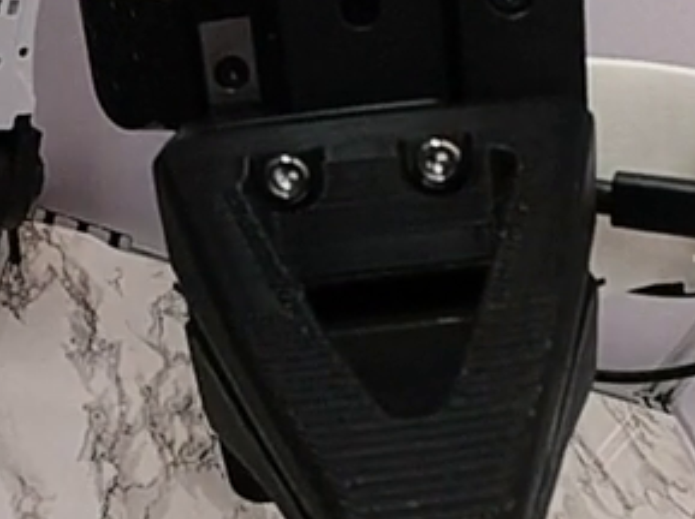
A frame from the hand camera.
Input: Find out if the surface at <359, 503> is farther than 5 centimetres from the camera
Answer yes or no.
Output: Yes
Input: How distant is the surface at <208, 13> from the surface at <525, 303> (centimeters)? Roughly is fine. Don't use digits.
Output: Seven centimetres
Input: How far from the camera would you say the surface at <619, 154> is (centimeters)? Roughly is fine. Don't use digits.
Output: Fourteen centimetres
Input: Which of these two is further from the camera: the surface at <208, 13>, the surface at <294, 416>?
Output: The surface at <208, 13>
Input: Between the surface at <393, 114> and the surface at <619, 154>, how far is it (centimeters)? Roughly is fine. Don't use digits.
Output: Five centimetres
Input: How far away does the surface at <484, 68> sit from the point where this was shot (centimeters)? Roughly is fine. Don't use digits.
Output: Twelve centimetres
